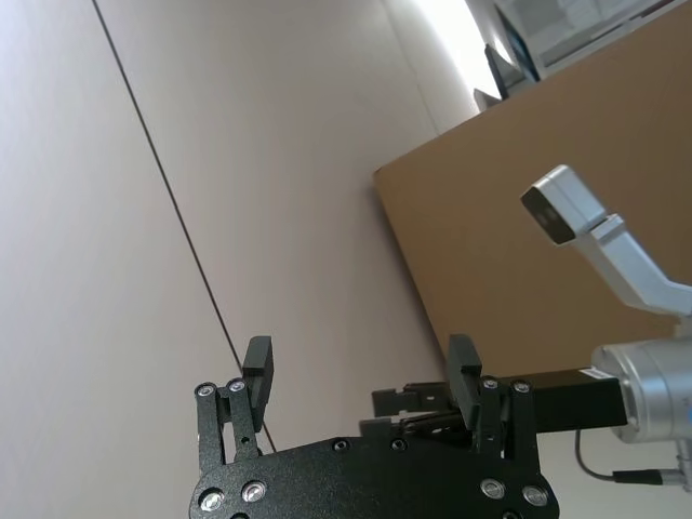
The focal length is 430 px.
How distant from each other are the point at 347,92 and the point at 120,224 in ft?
2.068

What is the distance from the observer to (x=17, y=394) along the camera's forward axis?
12.82 inches

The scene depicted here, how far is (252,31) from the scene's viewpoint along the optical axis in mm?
712

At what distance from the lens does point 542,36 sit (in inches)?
195.44

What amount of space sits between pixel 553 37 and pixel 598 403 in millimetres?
5884

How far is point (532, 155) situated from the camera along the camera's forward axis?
0.654m

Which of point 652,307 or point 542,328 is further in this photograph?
point 542,328

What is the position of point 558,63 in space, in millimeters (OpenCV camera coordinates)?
(2532, -2355, 5001)

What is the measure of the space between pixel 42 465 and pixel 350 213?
0.570 m

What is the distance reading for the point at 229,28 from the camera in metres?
0.667

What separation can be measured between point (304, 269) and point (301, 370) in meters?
0.148

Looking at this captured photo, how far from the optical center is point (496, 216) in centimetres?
70.9

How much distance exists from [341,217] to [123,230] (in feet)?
1.266

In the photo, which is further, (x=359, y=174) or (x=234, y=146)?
(x=359, y=174)

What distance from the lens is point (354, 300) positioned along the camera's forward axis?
2.317 ft

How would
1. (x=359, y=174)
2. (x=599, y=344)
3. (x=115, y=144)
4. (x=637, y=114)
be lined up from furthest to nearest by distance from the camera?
(x=359, y=174), (x=599, y=344), (x=637, y=114), (x=115, y=144)

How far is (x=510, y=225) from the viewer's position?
2.294 feet

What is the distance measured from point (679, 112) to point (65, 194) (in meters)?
0.720

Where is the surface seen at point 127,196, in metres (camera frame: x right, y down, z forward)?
(-0.231, -0.069, 0.447)

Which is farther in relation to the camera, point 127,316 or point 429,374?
point 429,374

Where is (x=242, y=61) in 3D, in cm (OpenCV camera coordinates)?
(-16.1, -31.6, 66.6)

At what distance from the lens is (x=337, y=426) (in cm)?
58.4

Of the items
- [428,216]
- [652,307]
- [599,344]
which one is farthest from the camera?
[428,216]
